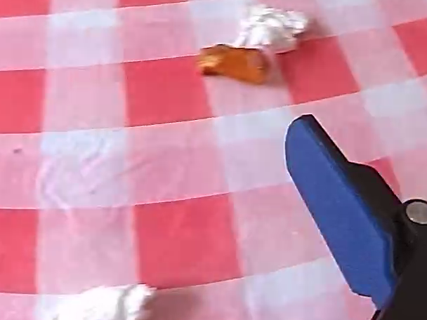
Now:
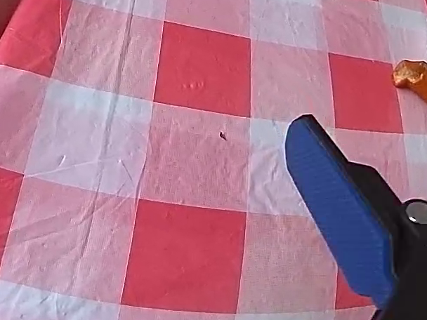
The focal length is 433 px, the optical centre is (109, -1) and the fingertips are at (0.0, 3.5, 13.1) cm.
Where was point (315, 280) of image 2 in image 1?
[111, 262]
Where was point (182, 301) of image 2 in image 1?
out of view
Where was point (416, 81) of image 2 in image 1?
[217, 64]
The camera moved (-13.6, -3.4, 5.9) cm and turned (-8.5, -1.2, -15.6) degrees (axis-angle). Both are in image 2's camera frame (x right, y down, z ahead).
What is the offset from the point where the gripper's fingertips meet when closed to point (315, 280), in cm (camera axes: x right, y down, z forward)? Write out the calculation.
In image 1: (111, 262)
Lens distortion: too large to triangulate
Estimated depth ≈ 17.1 cm
Right of the camera ≈ 10.7 cm
Down from the camera ≈ 14.6 cm
From the fingertips = (right, down, depth) - fingertips = (10.7, 14.6, 17.1) - (0.0, 3.5, 13.1) = (10.7, 11.1, 4.0) cm
Would the fingertips close on that exact spot? no
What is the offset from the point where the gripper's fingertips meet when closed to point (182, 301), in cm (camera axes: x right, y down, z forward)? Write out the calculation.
In image 1: out of view, so can't triangulate
Estimated depth ≈ 16.5 cm
Right of the camera ≈ 3.5 cm
Down from the camera ≈ 14.2 cm
From the fingertips = (right, down, depth) - fingertips = (3.5, 14.2, 16.5) - (0.0, 3.5, 13.1) = (3.5, 10.7, 3.4) cm
Would the fingertips close on that exact spot? no
